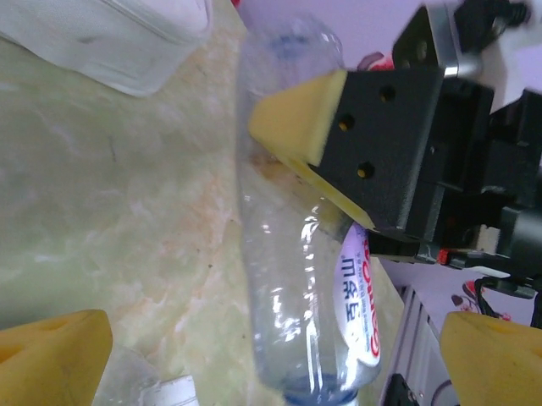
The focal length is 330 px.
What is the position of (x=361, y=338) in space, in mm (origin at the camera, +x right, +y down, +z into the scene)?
(35, 52, 127)

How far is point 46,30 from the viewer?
0.220 meters

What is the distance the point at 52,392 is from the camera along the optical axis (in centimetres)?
6.9

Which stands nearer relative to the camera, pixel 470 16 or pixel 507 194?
pixel 507 194

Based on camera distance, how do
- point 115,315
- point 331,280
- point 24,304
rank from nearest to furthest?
point 331,280, point 24,304, point 115,315

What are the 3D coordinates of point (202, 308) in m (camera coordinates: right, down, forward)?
(-0.058, 0.091, 0.285)

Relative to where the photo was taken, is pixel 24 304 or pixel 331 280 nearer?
pixel 331 280

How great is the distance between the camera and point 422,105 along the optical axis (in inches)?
4.31

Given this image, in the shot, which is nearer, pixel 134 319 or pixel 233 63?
pixel 134 319

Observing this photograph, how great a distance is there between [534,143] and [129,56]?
0.279 meters

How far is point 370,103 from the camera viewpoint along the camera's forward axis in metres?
0.111

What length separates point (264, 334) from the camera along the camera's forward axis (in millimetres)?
132

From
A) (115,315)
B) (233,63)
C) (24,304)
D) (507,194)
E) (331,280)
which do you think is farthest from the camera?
(233,63)

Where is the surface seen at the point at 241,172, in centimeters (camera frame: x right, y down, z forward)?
(-1.3, -1.4, 15.2)

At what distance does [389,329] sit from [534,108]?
47.9 centimetres

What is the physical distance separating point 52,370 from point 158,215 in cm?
22.9

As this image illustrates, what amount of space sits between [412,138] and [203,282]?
234mm

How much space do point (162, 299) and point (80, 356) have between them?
0.625ft

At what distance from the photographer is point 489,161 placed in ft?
0.352

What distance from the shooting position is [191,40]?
274 mm

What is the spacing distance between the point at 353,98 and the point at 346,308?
0.254ft

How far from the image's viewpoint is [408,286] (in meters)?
0.649

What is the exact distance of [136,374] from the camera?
7.08 inches
